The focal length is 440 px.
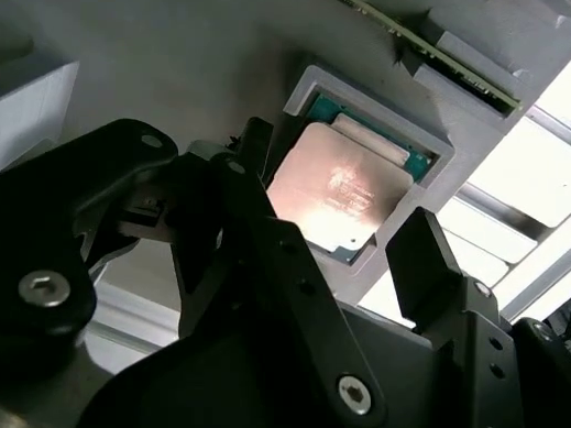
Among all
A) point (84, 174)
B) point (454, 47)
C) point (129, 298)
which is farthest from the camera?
point (129, 298)

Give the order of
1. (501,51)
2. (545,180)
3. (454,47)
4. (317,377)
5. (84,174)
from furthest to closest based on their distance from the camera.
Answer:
(545,180) > (501,51) > (454,47) > (84,174) > (317,377)

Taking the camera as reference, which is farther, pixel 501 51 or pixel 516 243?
pixel 516 243

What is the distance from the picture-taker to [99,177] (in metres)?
0.088

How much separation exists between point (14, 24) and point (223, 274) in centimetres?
11.7

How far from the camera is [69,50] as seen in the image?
14.8 centimetres

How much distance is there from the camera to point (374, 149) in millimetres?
146

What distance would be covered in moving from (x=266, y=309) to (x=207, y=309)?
0.98 inches

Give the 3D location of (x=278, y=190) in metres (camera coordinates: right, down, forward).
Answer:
(-0.002, -0.008, 0.154)

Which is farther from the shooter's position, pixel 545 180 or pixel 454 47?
pixel 545 180

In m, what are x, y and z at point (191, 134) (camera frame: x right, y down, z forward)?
(-0.034, -0.029, 0.161)

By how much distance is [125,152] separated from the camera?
0.320 feet

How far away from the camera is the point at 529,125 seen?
0.155 metres

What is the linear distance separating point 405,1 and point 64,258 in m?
0.118

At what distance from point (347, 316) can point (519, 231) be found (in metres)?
0.133

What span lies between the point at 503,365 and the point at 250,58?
0.378 feet

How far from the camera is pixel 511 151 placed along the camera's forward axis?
0.161 metres

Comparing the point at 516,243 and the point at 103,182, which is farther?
the point at 516,243

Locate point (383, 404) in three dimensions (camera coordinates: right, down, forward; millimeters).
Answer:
(14, 28, 63)

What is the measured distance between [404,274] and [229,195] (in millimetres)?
66

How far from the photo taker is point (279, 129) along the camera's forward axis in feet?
0.515

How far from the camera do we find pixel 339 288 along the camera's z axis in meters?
0.195

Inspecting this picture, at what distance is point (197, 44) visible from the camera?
0.143 meters
